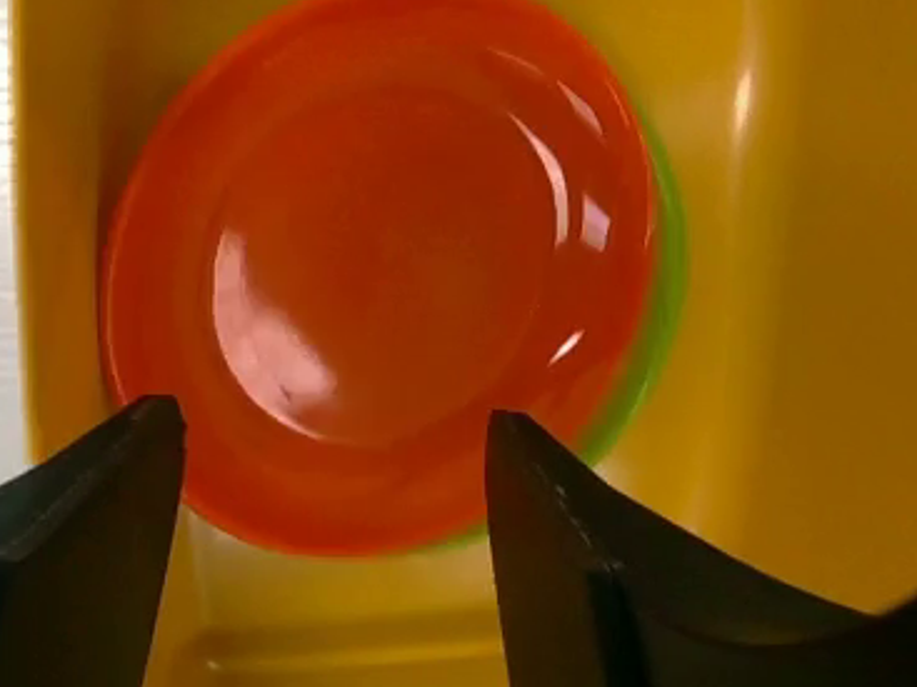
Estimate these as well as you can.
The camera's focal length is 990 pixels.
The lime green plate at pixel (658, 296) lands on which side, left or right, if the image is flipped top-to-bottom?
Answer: Right.
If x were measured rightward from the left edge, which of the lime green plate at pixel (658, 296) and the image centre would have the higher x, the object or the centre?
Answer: The object.
